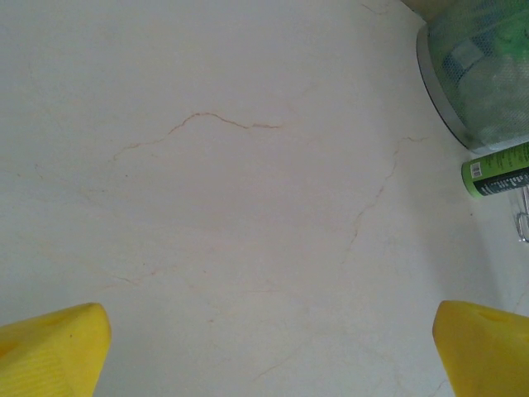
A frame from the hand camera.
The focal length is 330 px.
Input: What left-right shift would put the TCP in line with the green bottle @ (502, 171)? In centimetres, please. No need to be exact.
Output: 28 to the right
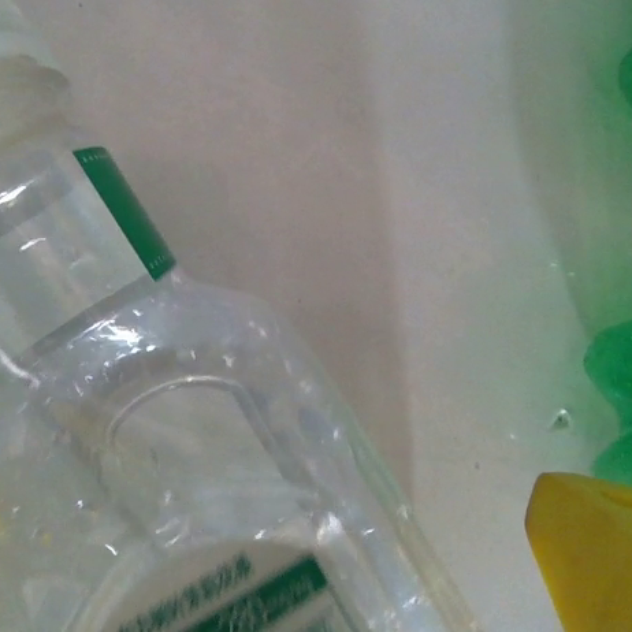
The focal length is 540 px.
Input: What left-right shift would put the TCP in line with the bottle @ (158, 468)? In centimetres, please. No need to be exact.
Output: 2 to the left
